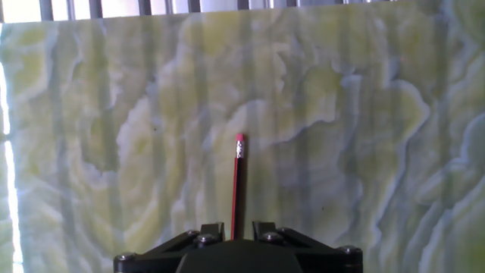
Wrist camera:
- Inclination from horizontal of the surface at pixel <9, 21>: 0°
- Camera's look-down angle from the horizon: 87°
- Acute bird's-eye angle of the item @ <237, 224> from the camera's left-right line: 90°
